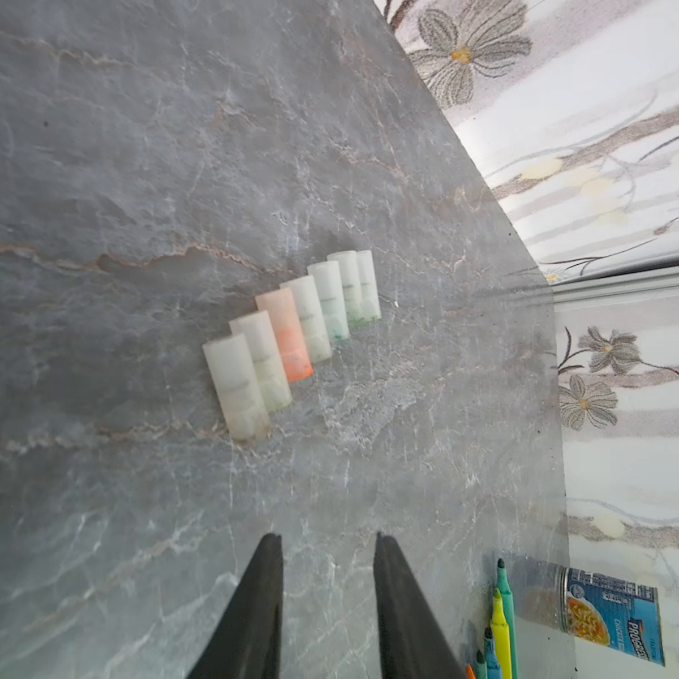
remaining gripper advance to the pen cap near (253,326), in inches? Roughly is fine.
Roughly 3 inches ahead of the tips.
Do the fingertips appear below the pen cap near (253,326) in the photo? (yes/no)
Yes.
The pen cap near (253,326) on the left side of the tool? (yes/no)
Yes.
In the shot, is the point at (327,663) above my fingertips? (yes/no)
No.
